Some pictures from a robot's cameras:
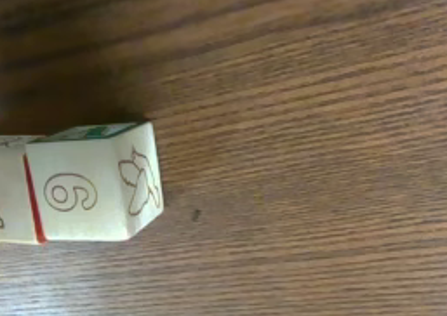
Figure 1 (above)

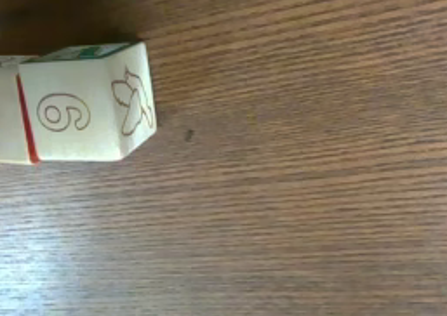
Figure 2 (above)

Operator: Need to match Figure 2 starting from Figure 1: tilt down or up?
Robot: down
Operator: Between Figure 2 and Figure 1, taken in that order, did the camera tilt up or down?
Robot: up
